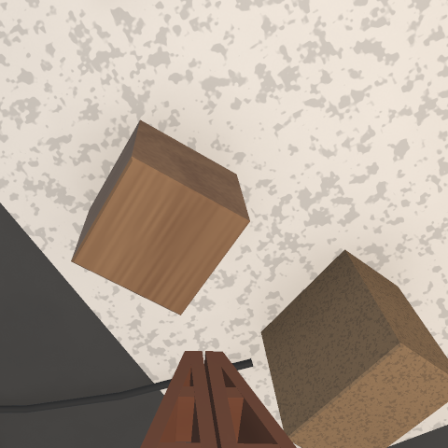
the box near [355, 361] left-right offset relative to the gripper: 69 millimetres right.
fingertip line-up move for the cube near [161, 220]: 9 millimetres left; 11 millimetres up.
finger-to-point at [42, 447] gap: 238 millimetres.
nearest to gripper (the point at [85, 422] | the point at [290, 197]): The point at [290, 197].
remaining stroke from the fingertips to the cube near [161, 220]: 71 millimetres.
